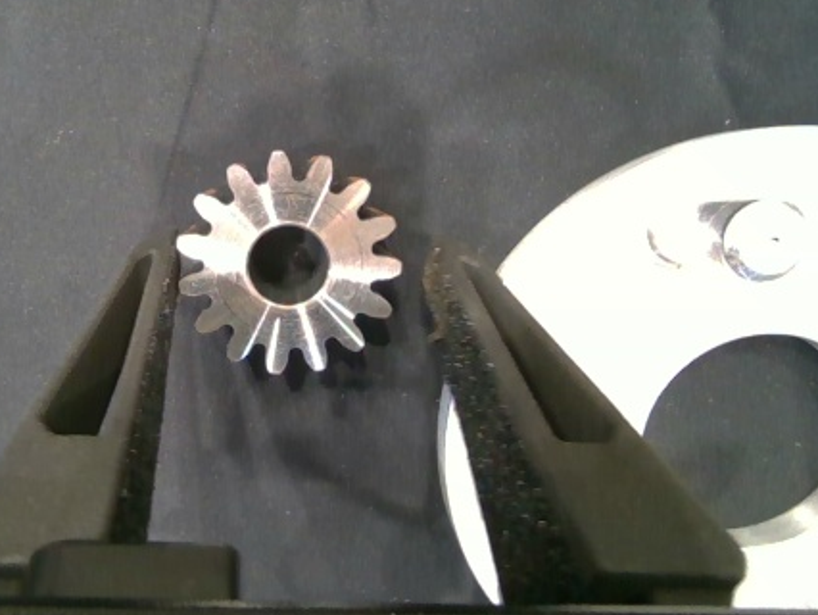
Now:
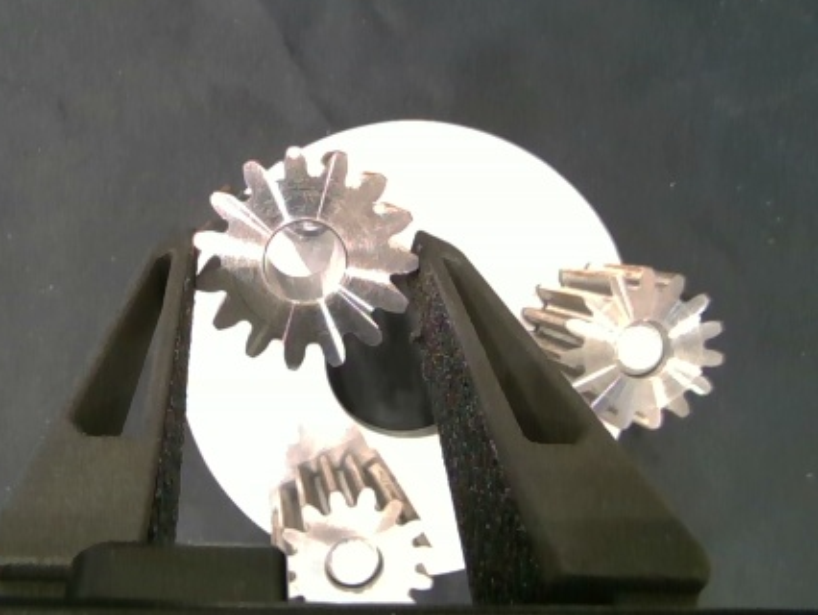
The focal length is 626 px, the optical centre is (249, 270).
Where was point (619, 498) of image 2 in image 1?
on the gripper
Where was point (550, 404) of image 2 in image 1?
on the gripper
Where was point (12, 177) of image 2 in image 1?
[280, 93]
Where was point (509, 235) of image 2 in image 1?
out of view
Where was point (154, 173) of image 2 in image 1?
[476, 129]
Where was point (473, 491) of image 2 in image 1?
on the gripper
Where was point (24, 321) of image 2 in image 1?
hidden
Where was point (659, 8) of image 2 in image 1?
out of view
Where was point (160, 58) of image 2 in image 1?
out of view
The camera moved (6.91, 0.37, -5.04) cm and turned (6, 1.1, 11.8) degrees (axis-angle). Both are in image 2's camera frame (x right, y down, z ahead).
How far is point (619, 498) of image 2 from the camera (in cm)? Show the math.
In image 1: it moves with the camera, so can't triangulate
Depth by eye ≈ 7.0 cm
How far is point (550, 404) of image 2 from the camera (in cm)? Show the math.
In image 1: it moves with the camera, so can't triangulate
Depth by eye ≈ 8.4 cm
